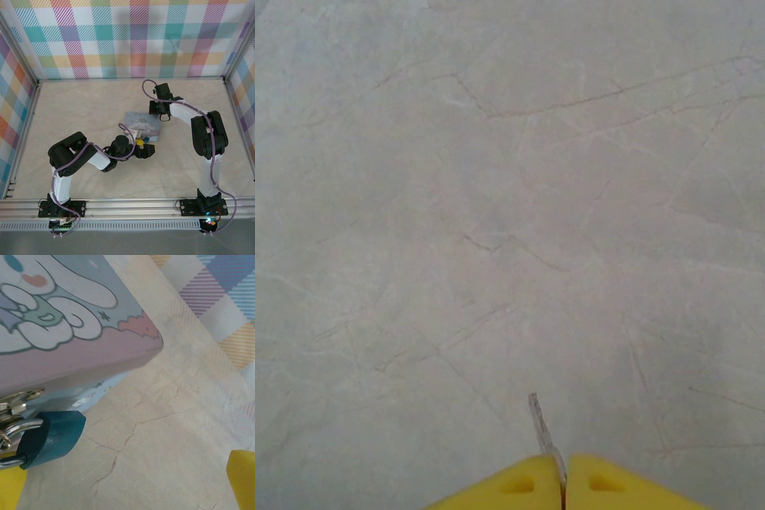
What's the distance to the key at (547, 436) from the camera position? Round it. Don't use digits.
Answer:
Fourteen centimetres
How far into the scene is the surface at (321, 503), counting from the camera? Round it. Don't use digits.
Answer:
Fifteen centimetres
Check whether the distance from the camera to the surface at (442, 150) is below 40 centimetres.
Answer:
Yes
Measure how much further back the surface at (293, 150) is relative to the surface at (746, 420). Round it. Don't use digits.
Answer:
Five centimetres
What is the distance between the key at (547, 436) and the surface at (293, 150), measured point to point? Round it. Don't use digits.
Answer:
Twelve centimetres
